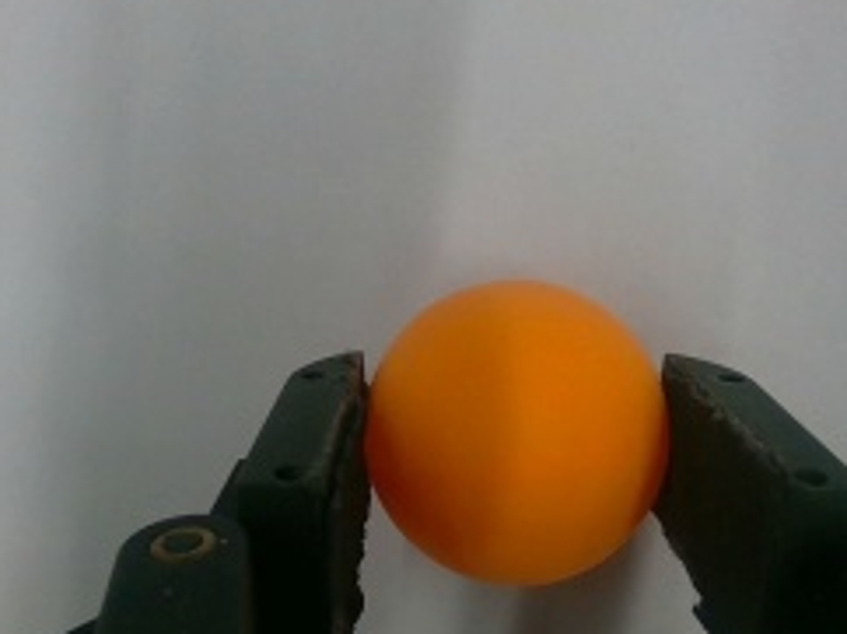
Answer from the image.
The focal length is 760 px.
Checking: how far is the orange ball located at (516, 429) from my camera right now, in cm? Digits only.
7.9
Does the orange ball located at (516, 429) have a width larger than 6 cm? True or false?
false
